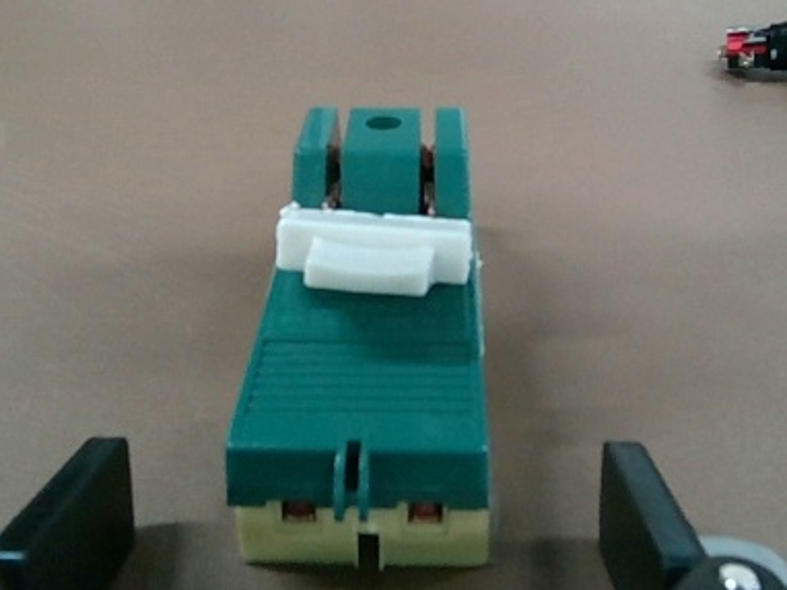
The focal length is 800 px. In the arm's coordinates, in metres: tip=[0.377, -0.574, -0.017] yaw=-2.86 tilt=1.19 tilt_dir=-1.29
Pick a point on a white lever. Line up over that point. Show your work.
White lever: at (371, 250)
Where the gripper would land: (364, 488)
Offset right in the image ≈ 0.003 m
Offset up in the image ≈ 0.010 m
Image right, in the arm's axes = (cos(yaw), sin(yaw)) = (cos(-2.86), sin(-2.86)) = (-0.961, -0.278)
Image up, in the arm's axes = (-sin(yaw), cos(yaw)) = (0.278, -0.961)
Move = offset right · image right + offset up · image up = 0.003 · (-0.961, -0.278) + 0.010 · (0.278, -0.961) = (0.000, -0.010) m
Goal = tip + move = (0.377, -0.574) + (0.000, -0.010) = (0.377, -0.584) m
Distance to move = √(0.000² + (-0.010)²) = 0.010 m
Already lined up (within 0.02 m)? 0.010 < 0.02, so yes
